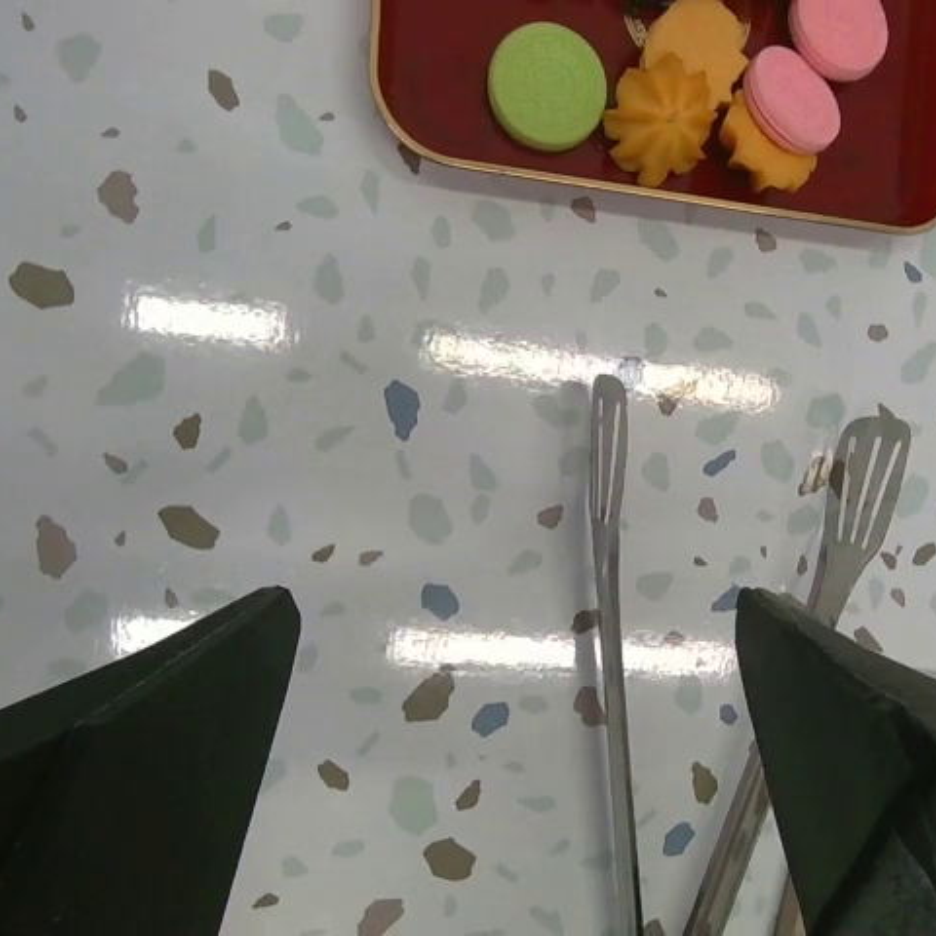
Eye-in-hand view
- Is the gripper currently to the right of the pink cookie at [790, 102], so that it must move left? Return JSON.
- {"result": false}
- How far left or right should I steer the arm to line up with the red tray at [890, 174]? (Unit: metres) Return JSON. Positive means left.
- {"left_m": -0.154}
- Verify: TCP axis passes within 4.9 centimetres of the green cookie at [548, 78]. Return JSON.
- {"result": true}
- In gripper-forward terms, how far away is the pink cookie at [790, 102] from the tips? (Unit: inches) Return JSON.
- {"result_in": 8.6}
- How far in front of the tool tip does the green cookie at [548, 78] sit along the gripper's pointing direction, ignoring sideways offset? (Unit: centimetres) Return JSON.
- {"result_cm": 20.9}
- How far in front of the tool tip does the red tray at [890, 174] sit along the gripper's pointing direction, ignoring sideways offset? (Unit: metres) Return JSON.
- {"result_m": 0.230}
